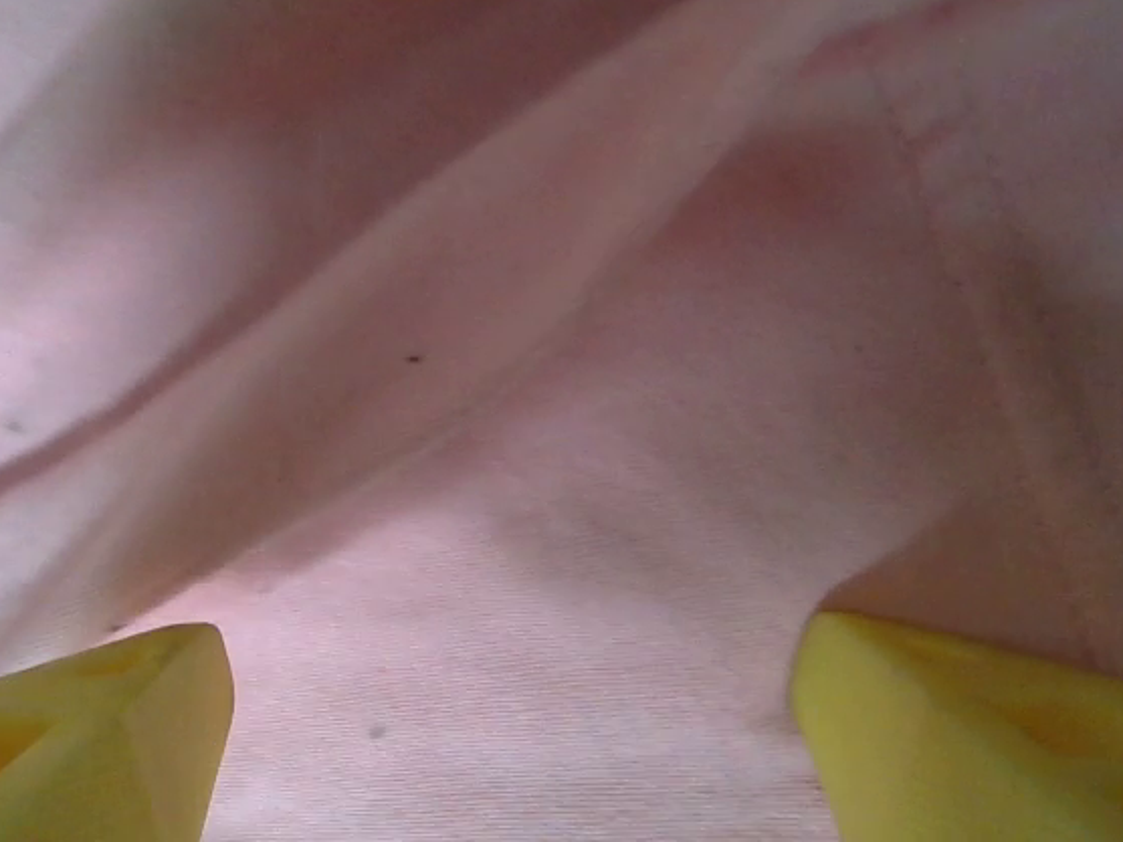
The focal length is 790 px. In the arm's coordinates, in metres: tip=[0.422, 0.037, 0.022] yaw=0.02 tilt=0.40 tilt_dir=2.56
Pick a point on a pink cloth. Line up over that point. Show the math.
Pink cloth: at (491, 291)
Where the gripper would land: (543, 620)
Gap right in the image ≈ -0.006 m
Gap up in the image ≈ 0.042 m
Image right, in the arm's axes = (cos(yaw), sin(yaw)) = (cos(0.02), sin(0.02)) = (1.000, 0.020)
Image up, in the arm's axes = (-sin(yaw), cos(yaw)) = (-0.020, 1.000)
Move = gap right · image right + gap up · image up = -0.006 · (1.000, 0.020) + 0.042 · (-0.020, 1.000) = (-0.007, 0.042) m
Goal = tip + move = (0.422, 0.037) + (-0.007, 0.042) = (0.415, 0.079) m
Distance to move = √((-0.007)² + 0.042²) = 0.043 m
Already lined up (within 0.02 m)? 0.043 ≥ 0.02, so no
